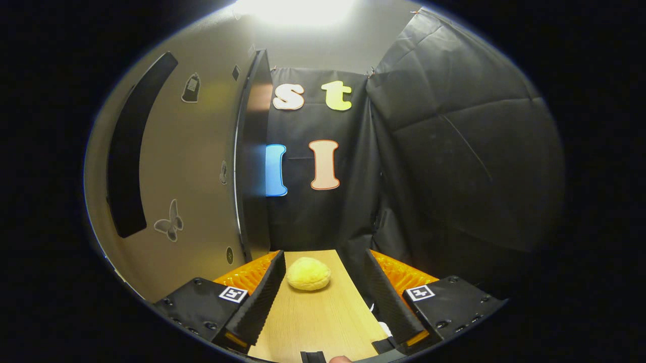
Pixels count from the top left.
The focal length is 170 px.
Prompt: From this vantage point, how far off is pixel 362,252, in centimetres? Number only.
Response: 95.5

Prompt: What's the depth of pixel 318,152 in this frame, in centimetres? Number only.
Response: 90.8

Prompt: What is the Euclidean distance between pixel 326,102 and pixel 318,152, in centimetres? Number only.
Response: 38.5

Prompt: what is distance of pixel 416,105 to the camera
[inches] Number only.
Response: 18.9

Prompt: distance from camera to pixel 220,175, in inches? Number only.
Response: 10.7

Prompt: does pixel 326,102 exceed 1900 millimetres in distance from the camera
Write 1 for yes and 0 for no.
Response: 0

